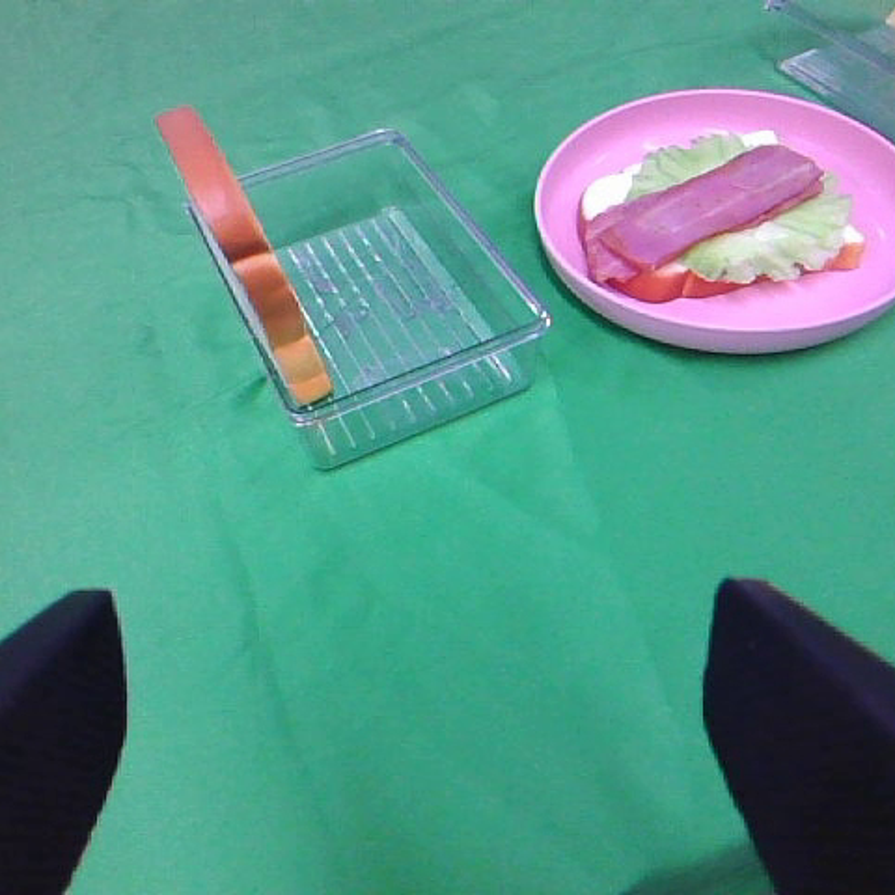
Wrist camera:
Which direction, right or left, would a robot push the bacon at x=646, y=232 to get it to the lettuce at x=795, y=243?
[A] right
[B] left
A
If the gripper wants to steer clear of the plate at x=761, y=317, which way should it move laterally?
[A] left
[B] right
A
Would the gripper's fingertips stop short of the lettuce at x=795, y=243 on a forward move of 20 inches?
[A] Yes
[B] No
B
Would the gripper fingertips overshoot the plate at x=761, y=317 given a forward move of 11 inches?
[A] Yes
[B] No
B
